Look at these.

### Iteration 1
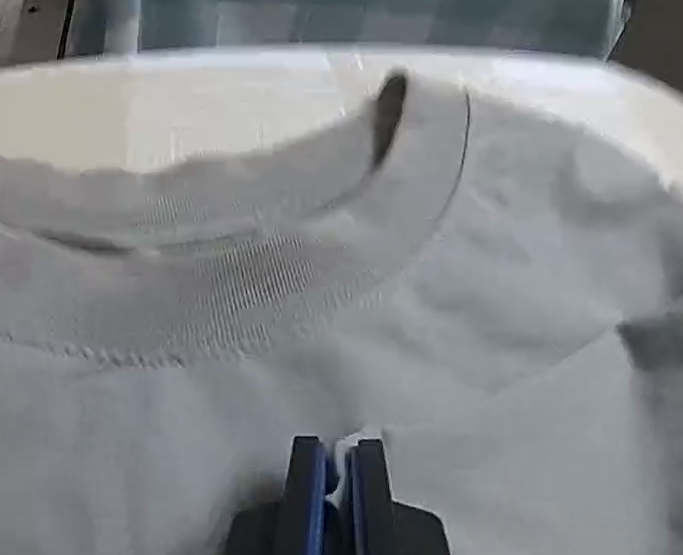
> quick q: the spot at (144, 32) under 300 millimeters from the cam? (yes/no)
no

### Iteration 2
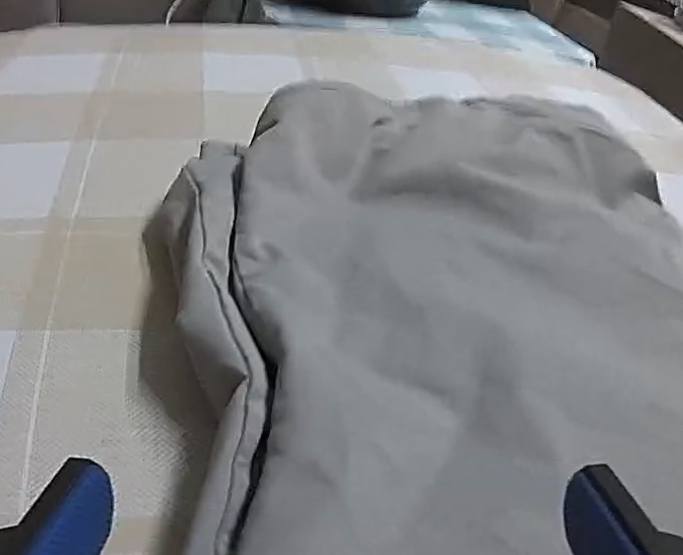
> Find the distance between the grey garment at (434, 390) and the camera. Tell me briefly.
That's 209 millimeters.
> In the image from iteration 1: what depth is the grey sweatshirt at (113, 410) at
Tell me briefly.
143 millimeters, roughly.
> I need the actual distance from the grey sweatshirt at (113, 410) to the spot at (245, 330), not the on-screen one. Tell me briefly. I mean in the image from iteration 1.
~41 millimeters
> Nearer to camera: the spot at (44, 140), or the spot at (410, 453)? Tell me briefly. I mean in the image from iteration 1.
It looks like the spot at (410, 453) is nearer.
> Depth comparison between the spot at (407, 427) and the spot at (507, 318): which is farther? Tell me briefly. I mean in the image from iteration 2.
The spot at (507, 318) lies farther out.
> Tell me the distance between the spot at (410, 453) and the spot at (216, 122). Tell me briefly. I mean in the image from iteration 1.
About 137 millimeters, straight-line.
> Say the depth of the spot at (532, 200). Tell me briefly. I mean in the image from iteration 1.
It's 207 millimeters away.
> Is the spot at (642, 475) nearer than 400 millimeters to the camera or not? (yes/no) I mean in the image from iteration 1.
yes
